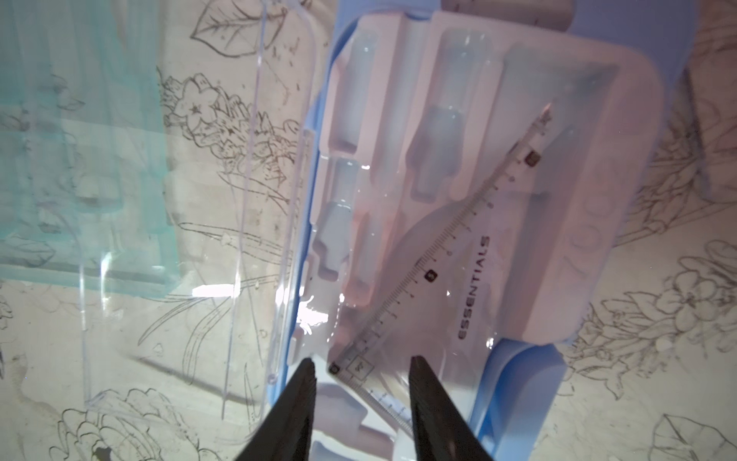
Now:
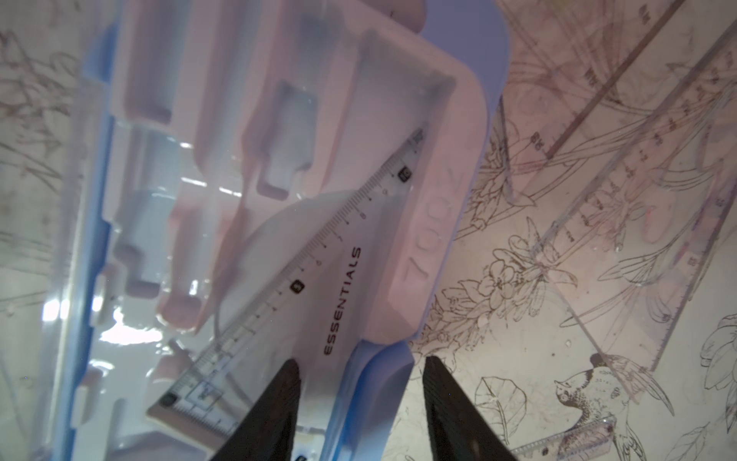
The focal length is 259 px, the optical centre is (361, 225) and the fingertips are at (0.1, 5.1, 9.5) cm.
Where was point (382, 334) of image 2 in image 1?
[529, 332]
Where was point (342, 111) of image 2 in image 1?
[487, 121]
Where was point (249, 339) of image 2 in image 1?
[392, 322]
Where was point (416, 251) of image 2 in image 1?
[571, 249]
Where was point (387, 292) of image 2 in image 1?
[537, 290]
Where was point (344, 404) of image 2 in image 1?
[487, 395]
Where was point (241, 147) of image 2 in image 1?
[404, 163]
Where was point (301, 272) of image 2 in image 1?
[434, 262]
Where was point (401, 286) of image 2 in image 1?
[553, 285]
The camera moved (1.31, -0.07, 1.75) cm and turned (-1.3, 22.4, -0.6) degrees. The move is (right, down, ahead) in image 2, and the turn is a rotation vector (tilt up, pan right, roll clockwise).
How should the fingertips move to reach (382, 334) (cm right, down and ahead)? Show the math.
Same point in image 1: (529, 332)
Lens distortion: small
Corrected for the turn = (529, 332) rotated by (1.3, -22.4, 0.6) degrees = (408, 311)
Shift in x = 408 - 382 = 26 px
Pixels from centre = 408 - 361 = 47 px
Depth = (focal length · move right - pixels from centre · move ahead) / shift = (259 · 1.31 - 47 · 1.75) / 26 = (339.29 - 82.25) / 26 = 257.04 / 26 = 9.9 cm
Right of the camera ≈ 0.8 cm
Down from the camera ≈ 3.9 cm
Offset = (right, down, depth) - fingertips = (0.8, 3.9, 9.9) - (0.1, 5.1, 9.5) = (0.7, -1.2, 0.4) cm
Between the fingers? maybe
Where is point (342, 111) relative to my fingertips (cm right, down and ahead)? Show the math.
Same point in image 1: (487, 121)
Lens distortion: small
Corrected for the turn = (487, 121) rotated by (1.3, -22.4, 0.6) degrees = (379, 126)
Shift in x = 379 - 342 = 37 px
Pixels from centre = 379 - 361 = 18 px
Depth = (focal length · move right - pixels from centre · move ahead) / shift = (259 · 1.31 - 18 · 1.75) / 37 = (339.29 - 31.5) / 37 = 307.79 / 37 = 8.3 cm
Right of the camera ≈ -0.6 cm
Down from the camera ≈ -3.4 cm
Offset = (right, down, depth) - fingertips = (-0.6, -3.4, 8.3) - (0.1, 5.1, 9.5) = (-0.7, -8.5, -1.2) cm
Between the fingers? no
